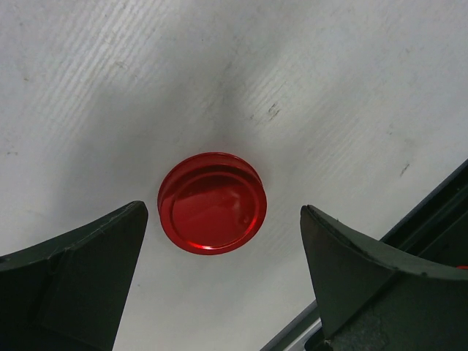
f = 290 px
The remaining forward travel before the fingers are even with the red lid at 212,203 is 1 cm.
